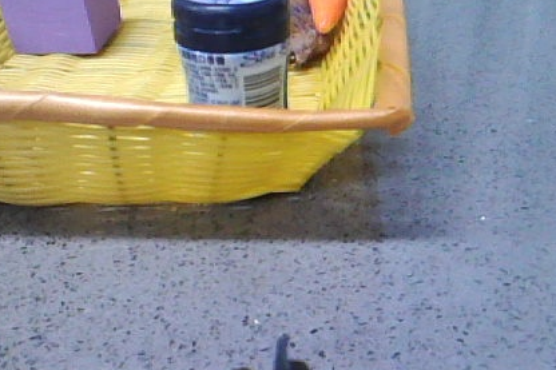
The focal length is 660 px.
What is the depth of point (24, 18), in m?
0.439
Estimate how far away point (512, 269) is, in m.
0.249
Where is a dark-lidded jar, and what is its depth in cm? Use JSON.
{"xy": [230, 18], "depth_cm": 25.1}
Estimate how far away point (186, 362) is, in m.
0.212
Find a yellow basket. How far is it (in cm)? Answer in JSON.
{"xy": [67, 128], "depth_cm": 24.0}
